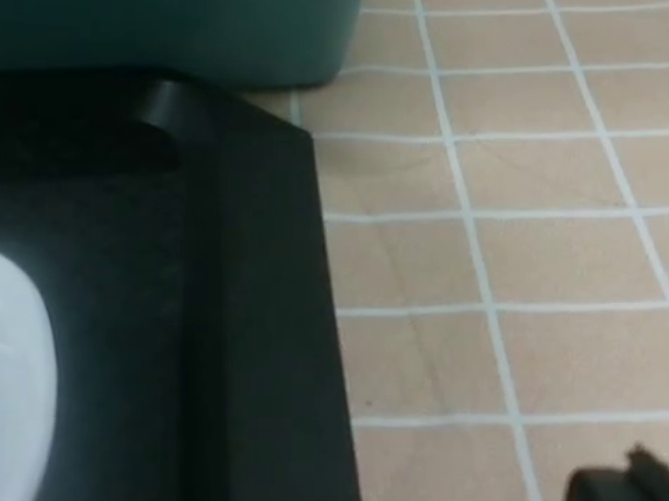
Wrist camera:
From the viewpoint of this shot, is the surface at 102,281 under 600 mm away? yes
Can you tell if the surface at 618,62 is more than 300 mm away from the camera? yes
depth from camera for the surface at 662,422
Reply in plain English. The surface at 662,422 sits 315 mm from the camera.
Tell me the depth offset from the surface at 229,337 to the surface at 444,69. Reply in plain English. Subtracting the depth of the surface at 229,337 from that of the surface at 444,69 gives 150 mm.
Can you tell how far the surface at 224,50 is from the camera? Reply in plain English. The estimated depth of the surface at 224,50 from the camera is 411 mm.
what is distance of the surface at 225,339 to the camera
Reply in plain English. The camera sees the surface at 225,339 at a depth of 288 mm.
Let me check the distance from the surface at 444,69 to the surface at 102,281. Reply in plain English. Taking depth into account, the surface at 444,69 and the surface at 102,281 are 155 mm apart.
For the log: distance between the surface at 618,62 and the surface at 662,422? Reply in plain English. The actual distance between the surface at 618,62 and the surface at 662,422 is close to 167 mm.
